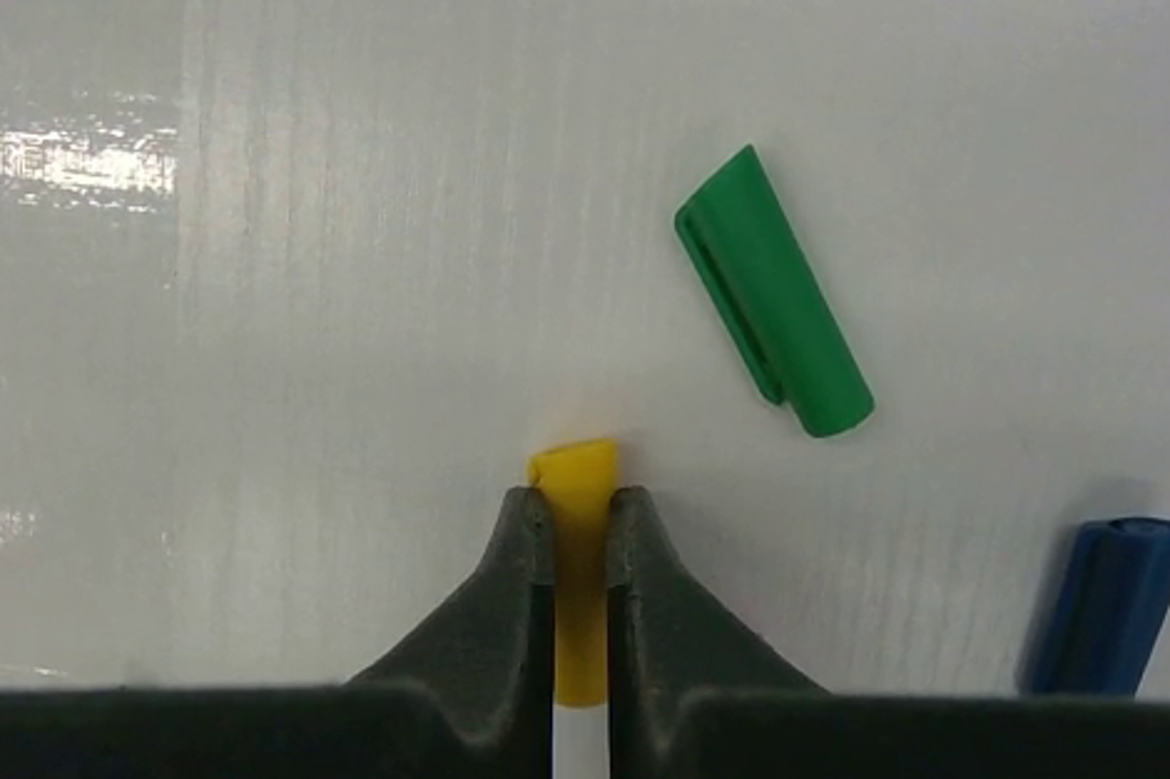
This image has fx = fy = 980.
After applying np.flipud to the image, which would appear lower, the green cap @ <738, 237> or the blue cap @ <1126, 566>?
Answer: the green cap
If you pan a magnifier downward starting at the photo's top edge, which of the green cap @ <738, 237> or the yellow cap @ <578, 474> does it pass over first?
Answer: the green cap
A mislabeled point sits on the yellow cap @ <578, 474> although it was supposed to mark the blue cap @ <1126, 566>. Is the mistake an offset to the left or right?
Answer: left
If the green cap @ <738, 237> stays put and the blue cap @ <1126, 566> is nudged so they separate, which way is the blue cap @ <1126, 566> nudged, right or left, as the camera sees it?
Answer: right
